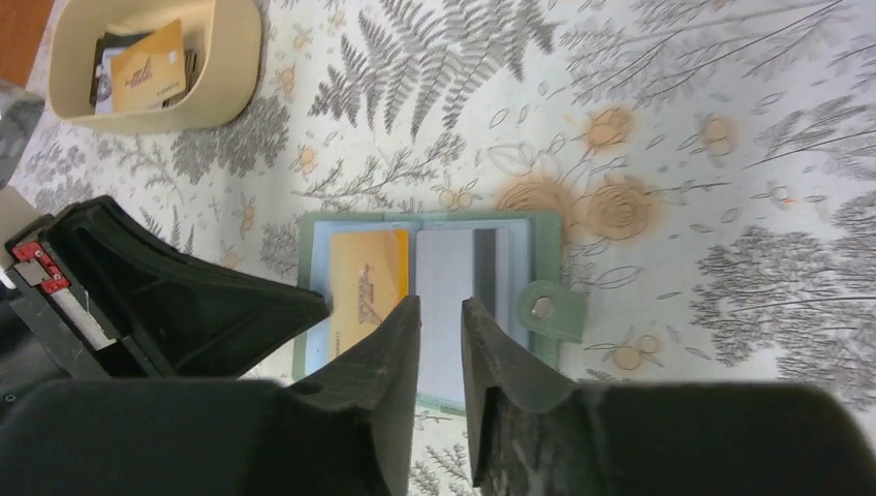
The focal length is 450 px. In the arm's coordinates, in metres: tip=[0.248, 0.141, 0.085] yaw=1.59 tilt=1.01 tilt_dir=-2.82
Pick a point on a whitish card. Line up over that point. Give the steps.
Whitish card: at (449, 295)
Going straight down, the gripper lands at: (514, 299)
Error right in the image ≈ -0.030 m
Error up in the image ≈ 0.003 m
Image right, in the arm's axes = (cos(yaw), sin(yaw)) = (cos(1.59), sin(1.59)) = (-0.019, 1.000)
Image up, in the arm's axes = (-sin(yaw), cos(yaw)) = (-1.000, -0.019)
Move = error right · image right + error up · image up = -0.030 · (-0.019, 1.000) + 0.003 · (-1.000, -0.019) = (-0.002, -0.030) m
Target = tip + move = (0.248, 0.141) + (-0.002, -0.030) = (0.246, 0.111) m
Distance to move = √((-0.002)² + (-0.030)²) = 0.030 m
Already lined up (within 0.02 m)? 0.030 ≥ 0.02, so no
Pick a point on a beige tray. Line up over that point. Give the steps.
Beige tray: at (236, 62)
Going straight down, the gripper lands at: (514, 299)
Error right in the image ≈ -0.176 m
Error up in the image ≈ 0.151 m
Image right, in the arm's axes = (cos(yaw), sin(yaw)) = (cos(1.59), sin(1.59)) = (-0.019, 1.000)
Image up, in the arm's axes = (-sin(yaw), cos(yaw)) = (-1.000, -0.019)
Move = error right · image right + error up · image up = -0.176 · (-0.019, 1.000) + 0.151 · (-1.000, -0.019) = (-0.148, -0.179) m
Target = tip + move = (0.248, 0.141) + (-0.148, -0.179) = (0.100, -0.038) m
Distance to move = √((-0.148)² + (-0.179)²) = 0.232 m
Already lined up (within 0.02 m)? 0.232 ≥ 0.02, so no
